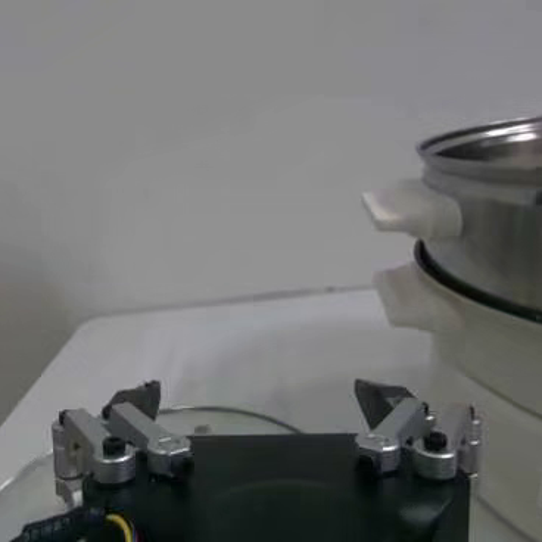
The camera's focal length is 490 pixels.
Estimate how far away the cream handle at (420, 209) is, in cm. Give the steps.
Actual size: about 5.1 cm
Endpoints: (367, 209), (458, 209)
Size in pixels = 458 - 367 = 91 px
Depth = focal length * actual size / size in pixels = 490 * 5.1 / 91 = 27.5 cm
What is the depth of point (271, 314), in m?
0.64
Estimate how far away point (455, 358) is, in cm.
29.6
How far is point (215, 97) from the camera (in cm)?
59.9
